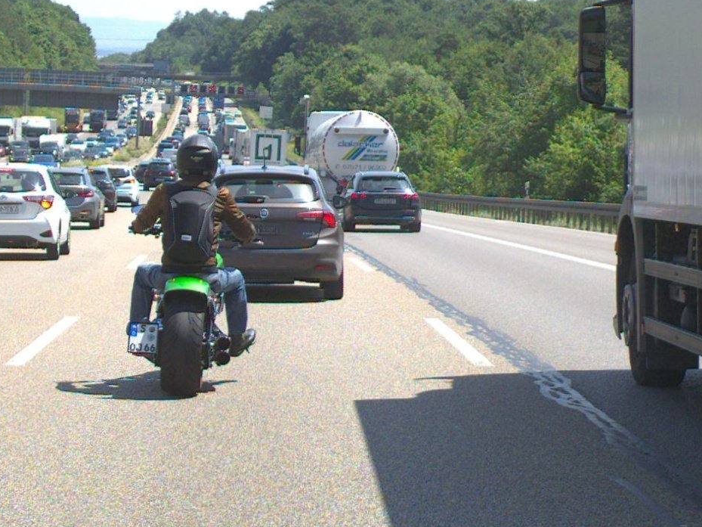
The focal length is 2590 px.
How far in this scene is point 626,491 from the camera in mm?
11935

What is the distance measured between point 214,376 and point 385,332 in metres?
7.10

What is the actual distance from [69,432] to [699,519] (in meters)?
4.52

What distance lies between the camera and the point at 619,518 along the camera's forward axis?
1106 cm

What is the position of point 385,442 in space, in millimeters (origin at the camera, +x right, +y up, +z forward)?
(189, -959, 13979)

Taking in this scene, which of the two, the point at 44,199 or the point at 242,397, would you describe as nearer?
the point at 242,397

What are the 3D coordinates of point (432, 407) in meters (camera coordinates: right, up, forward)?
(0.50, -0.88, 15.90)

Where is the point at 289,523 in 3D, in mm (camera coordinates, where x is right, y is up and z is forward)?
(-257, -1075, 10801)

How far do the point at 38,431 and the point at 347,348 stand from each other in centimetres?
674

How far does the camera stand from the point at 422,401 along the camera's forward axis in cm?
1620

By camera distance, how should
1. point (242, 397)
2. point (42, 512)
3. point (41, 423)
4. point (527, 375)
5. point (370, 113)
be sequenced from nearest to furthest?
point (42, 512) < point (41, 423) < point (242, 397) < point (527, 375) < point (370, 113)

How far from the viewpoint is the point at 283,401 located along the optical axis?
16100 millimetres

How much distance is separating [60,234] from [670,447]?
85.9 ft

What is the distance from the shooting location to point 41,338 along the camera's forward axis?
21.6m

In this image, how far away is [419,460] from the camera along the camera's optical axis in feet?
43.0

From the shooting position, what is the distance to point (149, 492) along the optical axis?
38.6 ft

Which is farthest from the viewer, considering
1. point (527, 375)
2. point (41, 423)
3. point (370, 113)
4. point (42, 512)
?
point (370, 113)

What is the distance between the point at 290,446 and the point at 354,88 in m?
66.0

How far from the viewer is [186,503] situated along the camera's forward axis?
37.7 feet

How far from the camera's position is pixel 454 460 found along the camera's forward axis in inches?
516

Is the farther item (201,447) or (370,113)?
(370,113)

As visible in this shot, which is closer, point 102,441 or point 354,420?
point 102,441

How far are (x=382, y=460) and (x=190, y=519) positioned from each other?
2424 mm
